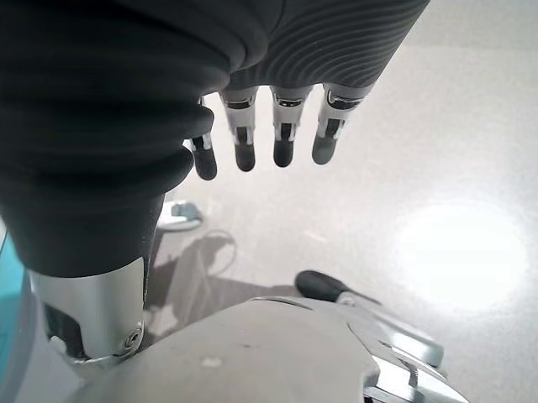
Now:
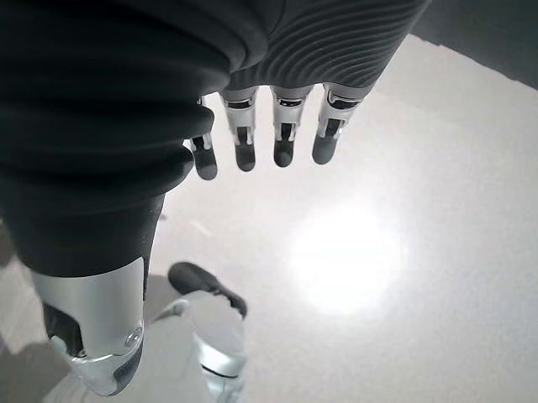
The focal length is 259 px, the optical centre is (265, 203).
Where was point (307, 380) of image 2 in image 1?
[472, 392]
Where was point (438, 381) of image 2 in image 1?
out of view
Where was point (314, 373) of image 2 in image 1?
[480, 383]
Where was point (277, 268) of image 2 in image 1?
[408, 266]
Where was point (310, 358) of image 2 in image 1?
[471, 366]
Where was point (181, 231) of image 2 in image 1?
[299, 240]
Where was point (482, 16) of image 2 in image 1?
out of view
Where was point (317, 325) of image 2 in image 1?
[472, 327]
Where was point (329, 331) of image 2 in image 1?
[490, 333]
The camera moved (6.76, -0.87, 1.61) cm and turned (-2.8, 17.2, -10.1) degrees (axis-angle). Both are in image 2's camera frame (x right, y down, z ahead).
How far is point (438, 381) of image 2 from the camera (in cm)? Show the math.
Same point in image 1: out of view, so can't triangulate
Estimated depth ~ 57.8 cm
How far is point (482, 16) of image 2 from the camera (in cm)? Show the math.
Same point in image 1: out of view, so can't triangulate
Estimated depth ~ 59.6 cm
